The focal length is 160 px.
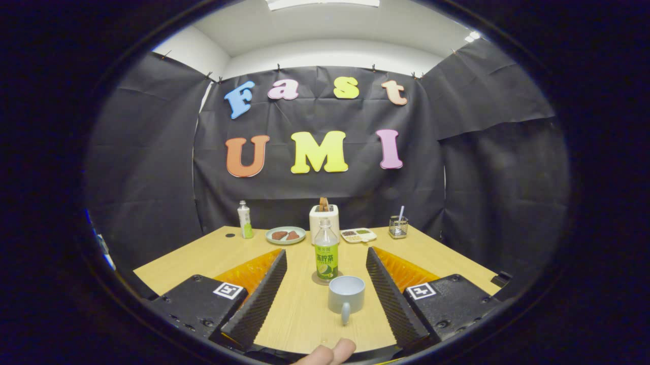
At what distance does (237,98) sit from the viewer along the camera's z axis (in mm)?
837

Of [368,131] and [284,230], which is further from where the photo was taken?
[368,131]

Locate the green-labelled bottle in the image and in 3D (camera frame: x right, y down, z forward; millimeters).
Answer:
(326,251), at (-8, 181, 366)

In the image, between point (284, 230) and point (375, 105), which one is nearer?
point (284, 230)

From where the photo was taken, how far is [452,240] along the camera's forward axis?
843 mm

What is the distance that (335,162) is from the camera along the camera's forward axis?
921 millimetres

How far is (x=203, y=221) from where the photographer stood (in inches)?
29.88

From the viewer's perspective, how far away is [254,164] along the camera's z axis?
863mm

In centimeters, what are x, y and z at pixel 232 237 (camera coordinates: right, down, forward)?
(-44.2, 27.0, 61.3)

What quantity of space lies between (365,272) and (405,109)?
1.18 metres

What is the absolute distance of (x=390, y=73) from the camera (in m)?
0.97

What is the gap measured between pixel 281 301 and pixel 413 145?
1.17 m

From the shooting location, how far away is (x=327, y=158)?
91.8cm

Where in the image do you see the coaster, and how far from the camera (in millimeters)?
[317, 279], 369 millimeters

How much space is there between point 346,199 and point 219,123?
3.307 ft

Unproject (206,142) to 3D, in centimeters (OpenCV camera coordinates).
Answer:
(-79.0, -31.8, 78.8)

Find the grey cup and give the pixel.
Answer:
[346, 294]

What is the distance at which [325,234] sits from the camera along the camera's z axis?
38.5 cm

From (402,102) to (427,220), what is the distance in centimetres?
99.7
